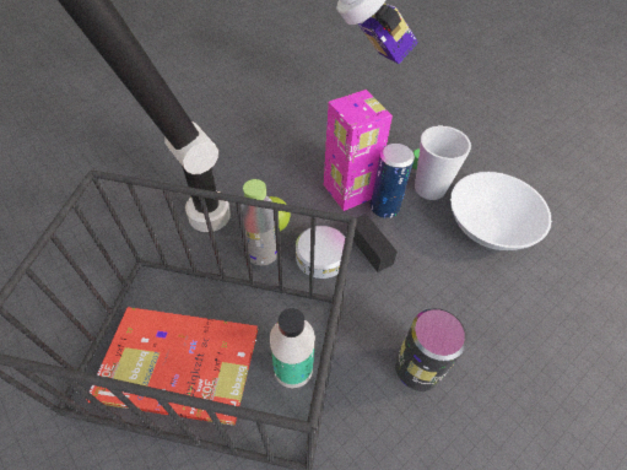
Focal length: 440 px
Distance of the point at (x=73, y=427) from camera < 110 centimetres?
Yes
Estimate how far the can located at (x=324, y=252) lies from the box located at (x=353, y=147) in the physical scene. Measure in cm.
16.7 centimetres
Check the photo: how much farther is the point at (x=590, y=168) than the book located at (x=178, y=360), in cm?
25.9 centimetres
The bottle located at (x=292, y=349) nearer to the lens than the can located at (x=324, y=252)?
Yes
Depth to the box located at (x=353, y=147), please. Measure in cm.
66.5 centimetres
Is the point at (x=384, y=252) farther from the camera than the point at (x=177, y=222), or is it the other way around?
The point at (x=384, y=252)
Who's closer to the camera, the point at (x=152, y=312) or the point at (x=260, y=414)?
The point at (x=260, y=414)
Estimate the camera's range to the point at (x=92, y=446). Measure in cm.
55.2 centimetres
